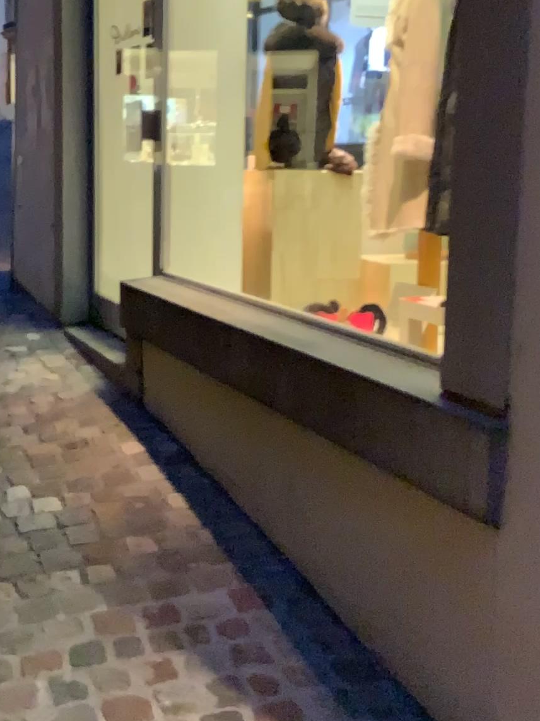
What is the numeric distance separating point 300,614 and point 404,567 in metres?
0.39

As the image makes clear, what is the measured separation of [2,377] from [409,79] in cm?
192

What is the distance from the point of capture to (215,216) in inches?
141

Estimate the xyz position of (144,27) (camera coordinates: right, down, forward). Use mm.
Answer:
(-486, -1295, 3847)

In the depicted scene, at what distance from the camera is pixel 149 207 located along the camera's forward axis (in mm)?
3936

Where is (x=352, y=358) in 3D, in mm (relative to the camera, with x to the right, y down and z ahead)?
(180, -4, 2241)

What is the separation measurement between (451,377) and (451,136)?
44cm

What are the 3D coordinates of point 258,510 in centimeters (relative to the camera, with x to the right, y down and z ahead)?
(-3, 40, 277)

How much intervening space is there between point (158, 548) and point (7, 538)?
406mm

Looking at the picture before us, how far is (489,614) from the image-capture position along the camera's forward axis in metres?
1.82

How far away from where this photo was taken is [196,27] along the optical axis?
3.72 m

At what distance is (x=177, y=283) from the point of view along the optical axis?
3.43m

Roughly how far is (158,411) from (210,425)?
0.49 m

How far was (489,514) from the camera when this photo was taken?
1.80 metres

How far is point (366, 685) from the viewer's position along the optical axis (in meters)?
2.12

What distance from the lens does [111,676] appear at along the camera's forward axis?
6.96 ft

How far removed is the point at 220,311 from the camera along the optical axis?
2.95 metres
